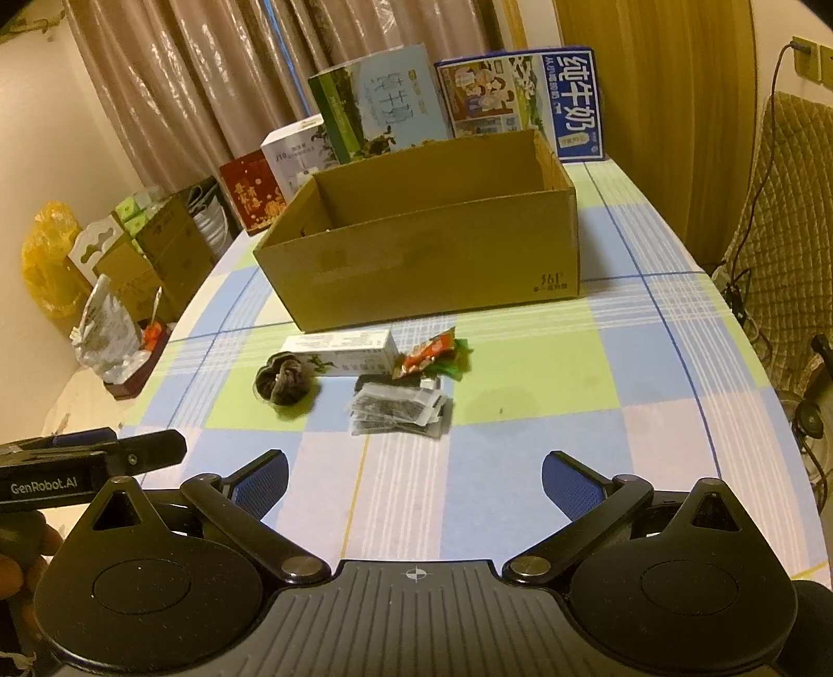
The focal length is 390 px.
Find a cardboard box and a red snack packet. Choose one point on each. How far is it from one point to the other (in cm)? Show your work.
Cardboard box: pixel (469, 222), depth ~ 34.1 cm
Red snack packet: pixel (423, 353), depth ~ 36.6 cm
Gap across the image ~ 12.8 cm
Depth gap = 36.6 - 34.1 = 2.5 cm
Total distance = sqrt(gap across the image**2 + depth gap**2) = sqrt(12.8**2 + 2.5**2) = 13.0 cm
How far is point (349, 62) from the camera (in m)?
0.51
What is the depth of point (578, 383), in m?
0.33
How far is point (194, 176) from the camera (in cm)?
156.0
